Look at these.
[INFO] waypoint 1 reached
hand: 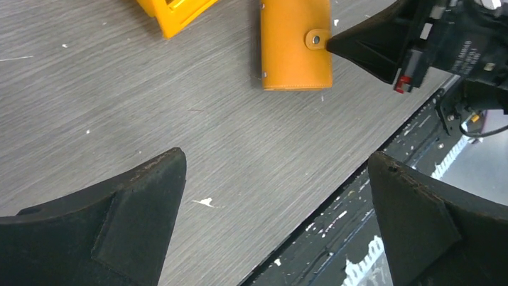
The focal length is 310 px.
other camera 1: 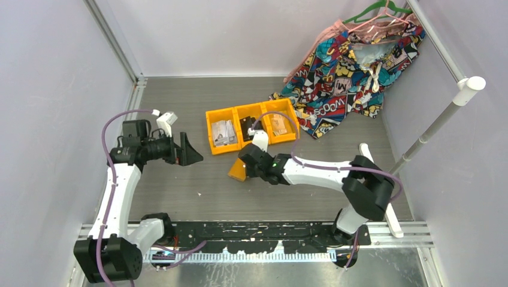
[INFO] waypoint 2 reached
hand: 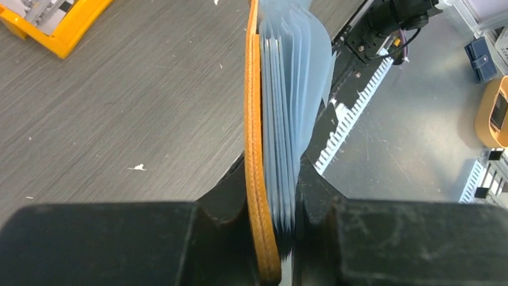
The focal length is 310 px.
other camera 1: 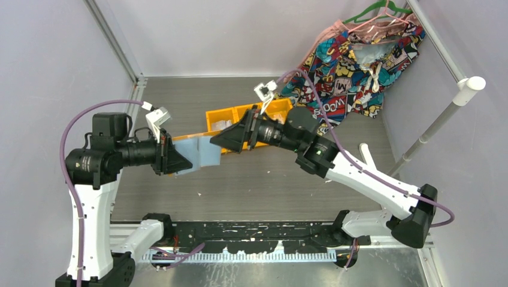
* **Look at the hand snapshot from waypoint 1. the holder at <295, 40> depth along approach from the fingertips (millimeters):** 183
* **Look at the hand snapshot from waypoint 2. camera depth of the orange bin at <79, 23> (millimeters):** 369
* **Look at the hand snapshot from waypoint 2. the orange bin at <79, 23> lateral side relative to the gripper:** left
